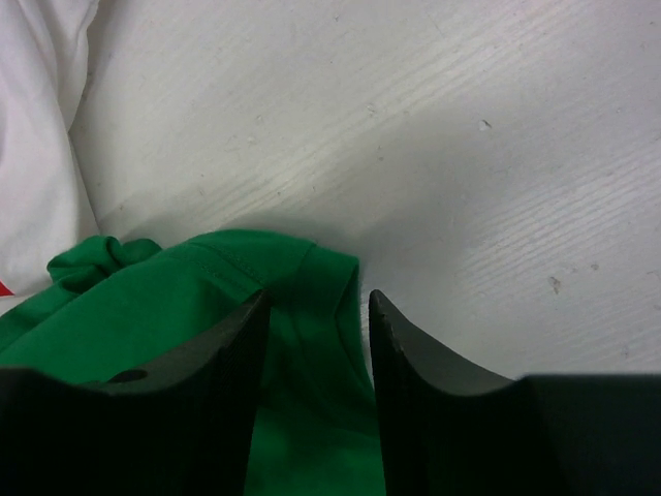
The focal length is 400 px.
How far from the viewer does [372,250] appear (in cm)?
16.7

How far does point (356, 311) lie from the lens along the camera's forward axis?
0.564 feet

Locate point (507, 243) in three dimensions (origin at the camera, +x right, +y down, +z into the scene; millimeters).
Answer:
(65, -3, 153)

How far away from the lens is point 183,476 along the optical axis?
0.072m

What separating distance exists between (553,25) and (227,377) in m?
0.146

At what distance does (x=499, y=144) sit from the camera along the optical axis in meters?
0.144

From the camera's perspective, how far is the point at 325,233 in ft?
0.557

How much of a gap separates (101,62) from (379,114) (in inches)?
4.83

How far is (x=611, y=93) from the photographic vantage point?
0.430ft

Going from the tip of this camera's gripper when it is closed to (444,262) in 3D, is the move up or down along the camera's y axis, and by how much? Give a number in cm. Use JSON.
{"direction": "up", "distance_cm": 2.0}

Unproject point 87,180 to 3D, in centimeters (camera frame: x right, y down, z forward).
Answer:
(-11.8, -3.3, 18.9)

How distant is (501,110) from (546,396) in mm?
130

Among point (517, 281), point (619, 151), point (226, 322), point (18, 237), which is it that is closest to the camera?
point (226, 322)

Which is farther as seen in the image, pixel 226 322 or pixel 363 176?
pixel 363 176

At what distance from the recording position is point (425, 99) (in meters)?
0.146

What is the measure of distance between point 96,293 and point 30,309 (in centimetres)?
4.9

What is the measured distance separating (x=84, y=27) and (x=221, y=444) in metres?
0.160

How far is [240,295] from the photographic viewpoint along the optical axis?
16.1cm

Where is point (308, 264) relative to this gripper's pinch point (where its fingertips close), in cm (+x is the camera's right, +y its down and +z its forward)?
(-0.3, -1.9, 1.6)

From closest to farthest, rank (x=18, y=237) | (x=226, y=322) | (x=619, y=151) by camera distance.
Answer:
(x=226, y=322) < (x=619, y=151) < (x=18, y=237)

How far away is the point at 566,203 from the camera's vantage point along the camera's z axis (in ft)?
0.471

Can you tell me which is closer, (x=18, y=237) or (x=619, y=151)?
(x=619, y=151)

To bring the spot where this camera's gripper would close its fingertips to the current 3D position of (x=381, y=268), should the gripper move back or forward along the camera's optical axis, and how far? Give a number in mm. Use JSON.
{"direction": "forward", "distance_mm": 20}

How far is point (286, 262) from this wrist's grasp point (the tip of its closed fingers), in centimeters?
2.8

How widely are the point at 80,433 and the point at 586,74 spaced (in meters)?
0.162

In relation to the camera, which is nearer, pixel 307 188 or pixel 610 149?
pixel 610 149

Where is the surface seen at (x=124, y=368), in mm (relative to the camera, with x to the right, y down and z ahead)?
(-79, 44, 149)
